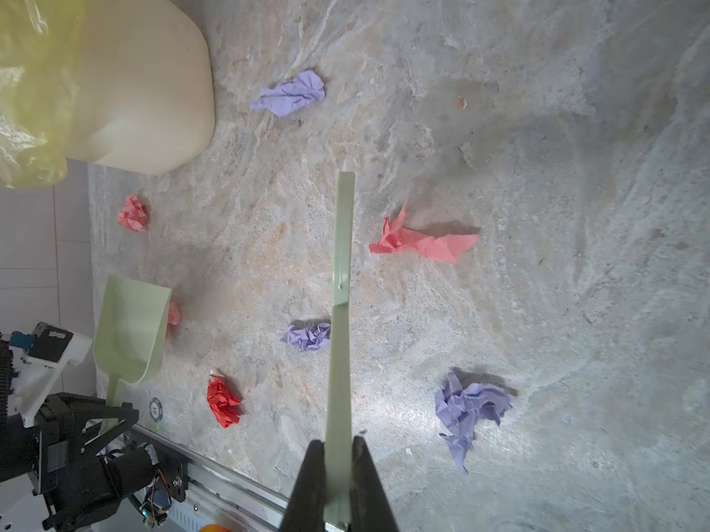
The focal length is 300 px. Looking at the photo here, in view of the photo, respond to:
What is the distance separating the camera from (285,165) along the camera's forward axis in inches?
14.42

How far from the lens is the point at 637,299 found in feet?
0.72

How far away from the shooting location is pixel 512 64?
26.0cm

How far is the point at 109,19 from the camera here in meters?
0.30

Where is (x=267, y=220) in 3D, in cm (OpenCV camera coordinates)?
(-11.5, -5.3, 38.0)

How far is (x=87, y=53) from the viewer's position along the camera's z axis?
0.28m

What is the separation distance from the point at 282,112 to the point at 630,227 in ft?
1.09

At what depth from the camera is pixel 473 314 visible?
268mm

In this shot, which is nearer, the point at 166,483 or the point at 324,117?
the point at 324,117

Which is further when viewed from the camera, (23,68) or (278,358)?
(278,358)

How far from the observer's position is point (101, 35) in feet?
0.95

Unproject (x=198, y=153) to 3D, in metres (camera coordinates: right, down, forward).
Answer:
(-0.234, -0.155, 0.435)

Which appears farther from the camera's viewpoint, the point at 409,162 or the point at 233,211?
the point at 233,211

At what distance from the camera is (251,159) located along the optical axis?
15.50 inches

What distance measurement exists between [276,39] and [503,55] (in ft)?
0.86

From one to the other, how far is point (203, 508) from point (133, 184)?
21.28 inches

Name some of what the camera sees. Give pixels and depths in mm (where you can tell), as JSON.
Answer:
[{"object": "flat pink scrap", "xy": [421, 242], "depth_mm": 266}, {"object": "dustpan", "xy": [132, 331]}, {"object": "small pink scrap", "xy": [175, 313]}]

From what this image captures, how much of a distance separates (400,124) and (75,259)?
2.583ft
